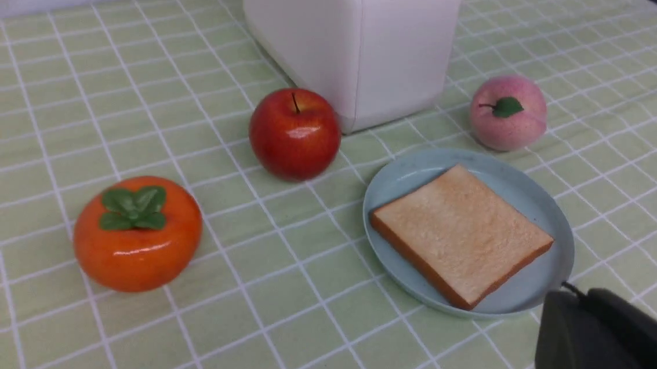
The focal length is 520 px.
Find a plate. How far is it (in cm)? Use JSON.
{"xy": [410, 171], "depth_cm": 50.1}
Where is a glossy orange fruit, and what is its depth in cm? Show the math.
Pixel: (137, 226)
Edges: (98, 194), (178, 274)
Apparent size = sqrt((178 - 98)**2 + (274 - 194)**2) = 113 px
Physical size ~ 7.7 cm
Depth = focal length * physical size / apparent size = 520 * 7.7 / 113 = 35.4 cm
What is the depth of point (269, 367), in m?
0.353
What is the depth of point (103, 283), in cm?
34.9
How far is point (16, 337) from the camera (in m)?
0.342
